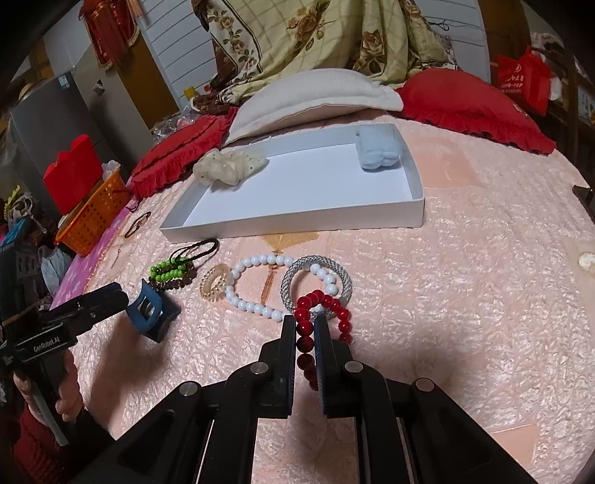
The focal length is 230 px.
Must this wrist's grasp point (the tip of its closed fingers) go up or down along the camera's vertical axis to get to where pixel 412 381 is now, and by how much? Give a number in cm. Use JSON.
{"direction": "down", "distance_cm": 4.1}

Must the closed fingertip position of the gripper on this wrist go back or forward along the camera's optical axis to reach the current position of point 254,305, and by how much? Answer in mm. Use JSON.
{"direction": "forward", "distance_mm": 66}

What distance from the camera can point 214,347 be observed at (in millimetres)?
184

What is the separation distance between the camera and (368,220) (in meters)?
0.207

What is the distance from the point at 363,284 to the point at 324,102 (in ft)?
1.262

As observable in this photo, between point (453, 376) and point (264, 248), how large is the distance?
21.0 centimetres

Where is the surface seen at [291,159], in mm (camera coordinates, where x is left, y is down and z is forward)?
(14, -173, 351)

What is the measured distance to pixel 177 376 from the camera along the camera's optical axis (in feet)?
0.573

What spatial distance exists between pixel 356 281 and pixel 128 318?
292mm

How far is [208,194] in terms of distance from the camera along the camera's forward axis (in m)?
0.365

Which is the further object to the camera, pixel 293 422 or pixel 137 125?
pixel 137 125

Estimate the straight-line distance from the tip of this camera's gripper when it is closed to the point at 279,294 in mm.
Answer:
75

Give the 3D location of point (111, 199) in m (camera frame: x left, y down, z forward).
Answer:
(0.599, -0.206, 0.524)

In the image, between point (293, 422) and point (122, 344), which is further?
point (122, 344)

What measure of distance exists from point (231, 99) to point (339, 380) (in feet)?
3.514

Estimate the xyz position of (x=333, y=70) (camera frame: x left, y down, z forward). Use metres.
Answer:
(-0.081, -0.465, 0.400)

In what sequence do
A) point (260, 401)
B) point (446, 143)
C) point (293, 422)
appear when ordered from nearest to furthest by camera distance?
point (260, 401) → point (293, 422) → point (446, 143)

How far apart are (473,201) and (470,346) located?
0.166 metres

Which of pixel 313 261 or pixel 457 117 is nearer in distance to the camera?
pixel 313 261

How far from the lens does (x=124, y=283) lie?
0.293m

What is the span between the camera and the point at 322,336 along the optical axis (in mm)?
100

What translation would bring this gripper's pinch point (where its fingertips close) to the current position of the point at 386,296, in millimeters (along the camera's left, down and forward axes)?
(-67, -12, 41)

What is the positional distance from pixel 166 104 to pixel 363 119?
4.421 ft

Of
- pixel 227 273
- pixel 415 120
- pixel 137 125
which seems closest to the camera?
pixel 227 273

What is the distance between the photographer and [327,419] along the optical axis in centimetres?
12.6

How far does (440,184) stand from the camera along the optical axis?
22.4cm

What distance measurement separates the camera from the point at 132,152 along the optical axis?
130.3cm
